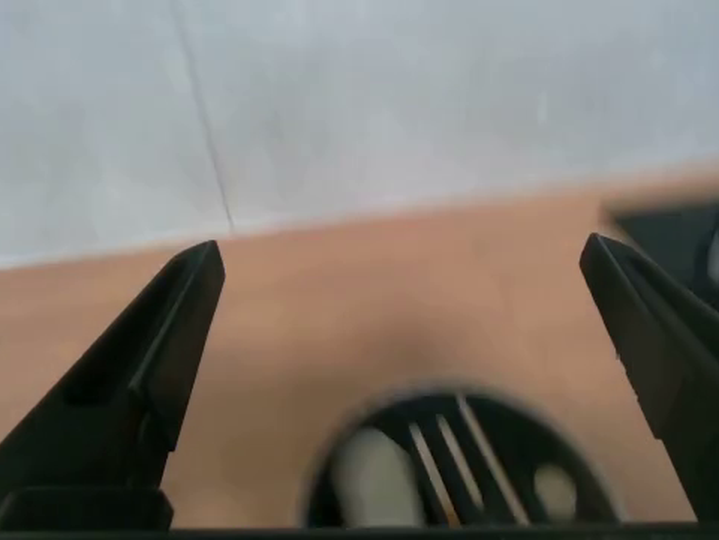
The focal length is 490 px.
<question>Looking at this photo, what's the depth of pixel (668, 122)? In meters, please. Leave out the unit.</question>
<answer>0.744</answer>
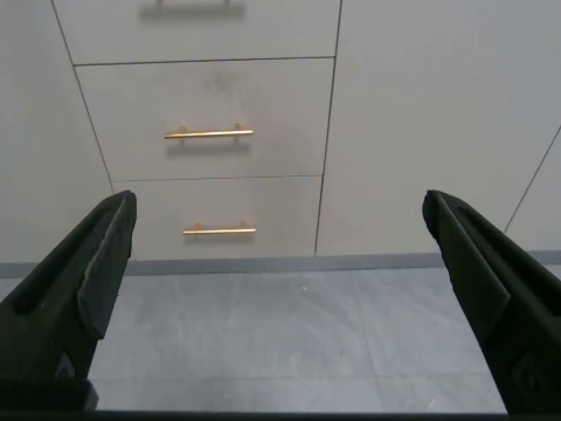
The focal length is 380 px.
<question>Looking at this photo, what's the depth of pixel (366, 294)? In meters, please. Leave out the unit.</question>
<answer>0.930</answer>
